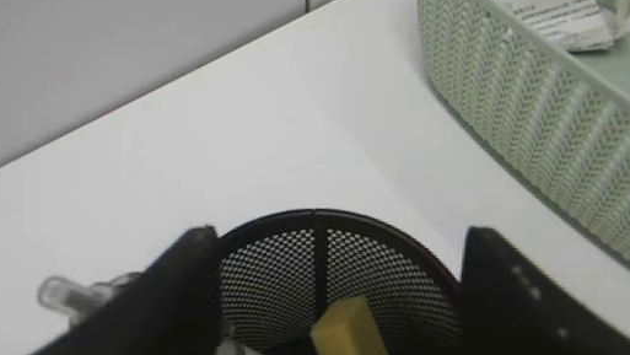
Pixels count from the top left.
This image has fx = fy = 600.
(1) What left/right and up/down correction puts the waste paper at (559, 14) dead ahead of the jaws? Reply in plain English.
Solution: The gripper is lined up with the waste paper at (559, 14) once it moves 12 cm to the right and 0 cm up.
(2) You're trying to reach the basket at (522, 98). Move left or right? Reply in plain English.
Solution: Aligning the TCP with the basket at (522, 98) requires a shift to the right.
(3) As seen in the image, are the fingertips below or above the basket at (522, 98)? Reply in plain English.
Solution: In the image, the fingertips are below the basket at (522, 98).
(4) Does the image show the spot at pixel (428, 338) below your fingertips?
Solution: Yep.
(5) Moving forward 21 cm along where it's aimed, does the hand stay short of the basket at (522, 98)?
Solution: Nope.
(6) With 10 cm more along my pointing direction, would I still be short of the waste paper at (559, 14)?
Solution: Yep.
